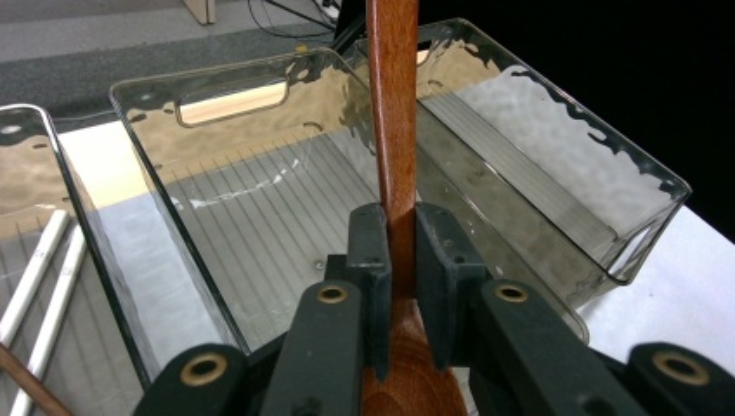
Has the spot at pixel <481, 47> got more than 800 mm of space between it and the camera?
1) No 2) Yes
1
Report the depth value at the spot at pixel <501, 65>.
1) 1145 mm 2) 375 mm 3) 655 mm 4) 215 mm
2
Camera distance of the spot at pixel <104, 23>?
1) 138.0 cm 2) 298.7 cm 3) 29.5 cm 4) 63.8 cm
1
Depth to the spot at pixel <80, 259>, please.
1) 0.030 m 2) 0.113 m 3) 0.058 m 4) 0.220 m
4
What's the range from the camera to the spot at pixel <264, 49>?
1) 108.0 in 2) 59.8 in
2
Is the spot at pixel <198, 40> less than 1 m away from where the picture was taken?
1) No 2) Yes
1
